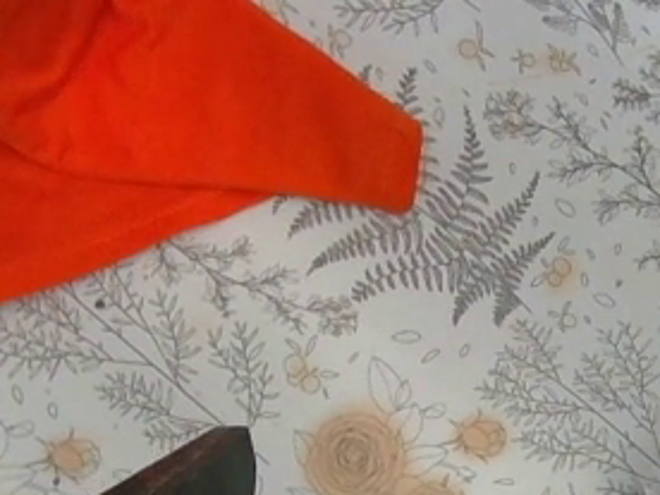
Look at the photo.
From the camera, how far is the spot at (596, 429) in m? Answer: 0.404
Kindly provide the distance between the spot at (503, 63) and the spot at (63, 159). In m, please. Answer: 0.192
What's the depth to the spot at (221, 333) in m? Answer: 0.413
how far away is the spot at (314, 123) from the spot at (111, 25)
In m, please. Answer: 0.092
Kindly provide the distance between the spot at (596, 429) and the spot at (221, 333). In m, please. Answer: 0.170
i need the depth for the spot at (658, 374)
In m, please. Answer: 0.406
